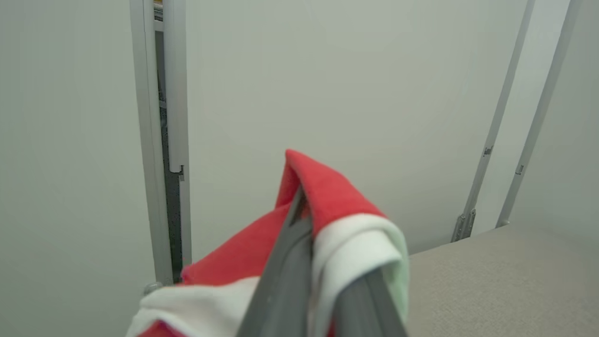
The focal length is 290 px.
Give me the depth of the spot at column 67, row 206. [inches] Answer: 19.7 in
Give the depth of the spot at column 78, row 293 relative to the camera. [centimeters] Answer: 55.9 cm
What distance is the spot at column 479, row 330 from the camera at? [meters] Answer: 0.403 m
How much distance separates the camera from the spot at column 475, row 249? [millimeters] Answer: 610 mm
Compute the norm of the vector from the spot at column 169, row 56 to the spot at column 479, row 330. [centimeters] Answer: 65.7 cm
